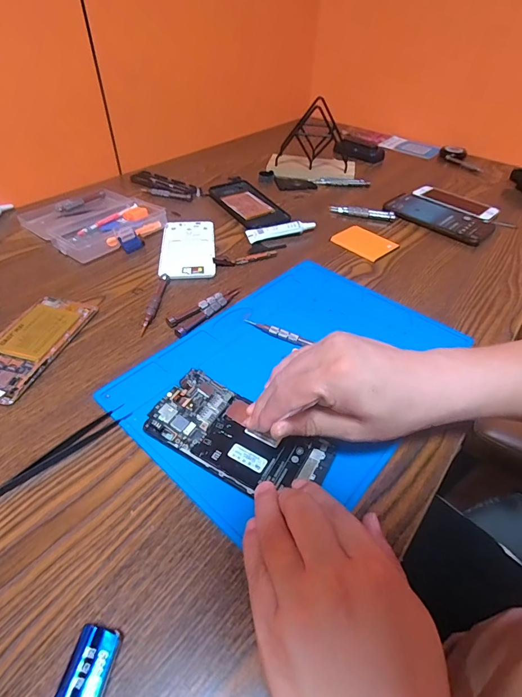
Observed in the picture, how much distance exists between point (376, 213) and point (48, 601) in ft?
2.04

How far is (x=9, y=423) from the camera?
0.32m

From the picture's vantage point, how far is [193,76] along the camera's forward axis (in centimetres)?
126.3

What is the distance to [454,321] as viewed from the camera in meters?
0.44

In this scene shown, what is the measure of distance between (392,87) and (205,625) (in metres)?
1.19

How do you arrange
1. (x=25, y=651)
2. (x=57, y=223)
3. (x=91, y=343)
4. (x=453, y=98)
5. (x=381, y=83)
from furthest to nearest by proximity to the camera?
(x=381, y=83), (x=453, y=98), (x=57, y=223), (x=91, y=343), (x=25, y=651)

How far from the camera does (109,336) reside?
1.311ft

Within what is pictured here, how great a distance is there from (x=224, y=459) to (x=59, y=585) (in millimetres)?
130

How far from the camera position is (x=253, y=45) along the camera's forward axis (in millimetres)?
1057

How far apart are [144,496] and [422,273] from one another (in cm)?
43.6

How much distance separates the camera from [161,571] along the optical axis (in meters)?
0.24

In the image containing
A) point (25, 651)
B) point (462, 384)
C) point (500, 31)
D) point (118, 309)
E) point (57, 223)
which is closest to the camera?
point (25, 651)

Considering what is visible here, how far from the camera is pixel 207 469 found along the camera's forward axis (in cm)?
29.0

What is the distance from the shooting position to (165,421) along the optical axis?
30.6 cm

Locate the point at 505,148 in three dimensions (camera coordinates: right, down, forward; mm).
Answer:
(609, -497, 932)

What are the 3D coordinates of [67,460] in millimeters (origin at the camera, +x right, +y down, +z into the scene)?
(-153, 88, 296)

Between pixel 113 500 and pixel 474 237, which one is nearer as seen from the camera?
pixel 113 500

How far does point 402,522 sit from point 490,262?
0.42m

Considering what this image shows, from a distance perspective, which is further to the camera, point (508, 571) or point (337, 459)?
point (508, 571)

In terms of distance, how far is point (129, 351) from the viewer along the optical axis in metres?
0.38

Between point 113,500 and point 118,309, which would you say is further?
point 118,309

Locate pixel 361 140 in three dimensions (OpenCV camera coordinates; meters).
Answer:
(0.247, -0.511, 0.921)

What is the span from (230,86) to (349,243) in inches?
41.19
